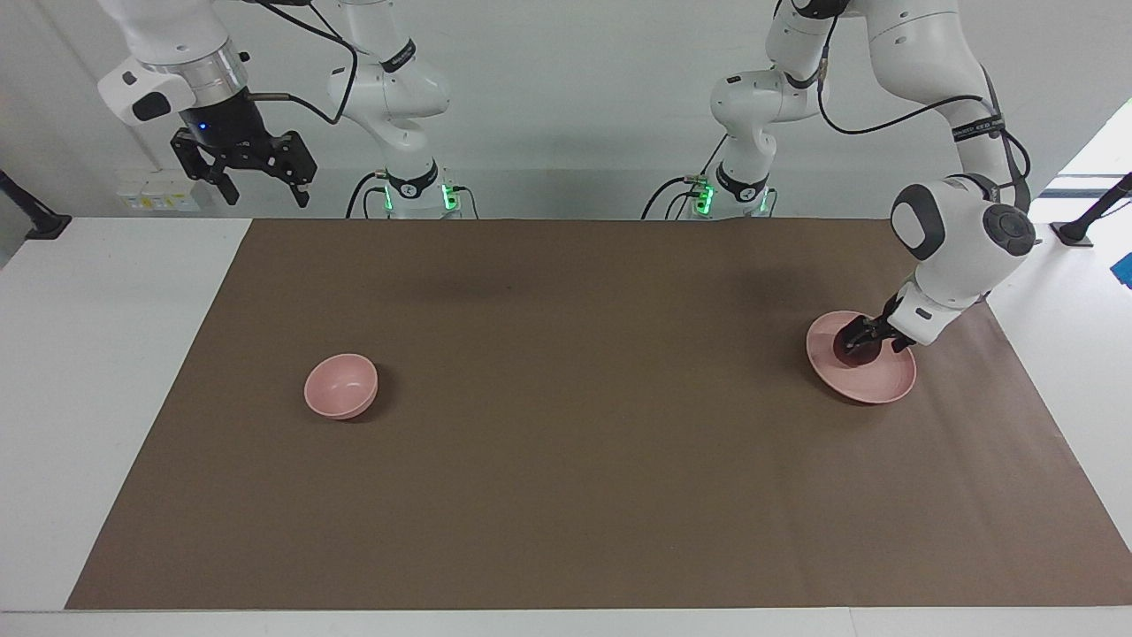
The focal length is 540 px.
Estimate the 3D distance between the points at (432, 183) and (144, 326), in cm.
65.4
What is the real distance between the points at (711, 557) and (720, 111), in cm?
86.5
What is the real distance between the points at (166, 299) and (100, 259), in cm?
21.0
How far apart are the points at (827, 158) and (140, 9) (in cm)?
194.9
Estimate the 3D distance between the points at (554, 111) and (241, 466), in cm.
133.0
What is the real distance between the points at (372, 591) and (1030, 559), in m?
0.988
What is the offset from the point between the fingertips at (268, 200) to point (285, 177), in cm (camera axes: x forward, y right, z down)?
-4.8, 4.7, -1.8
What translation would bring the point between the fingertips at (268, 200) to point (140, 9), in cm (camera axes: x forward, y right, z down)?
-23.9, 2.0, -11.3
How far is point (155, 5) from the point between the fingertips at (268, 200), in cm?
26.7
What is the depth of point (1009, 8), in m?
1.497
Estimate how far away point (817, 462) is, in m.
0.906
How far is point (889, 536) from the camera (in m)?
0.840
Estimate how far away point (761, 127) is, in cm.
116.9
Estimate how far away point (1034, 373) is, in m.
1.020
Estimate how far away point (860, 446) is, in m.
0.924
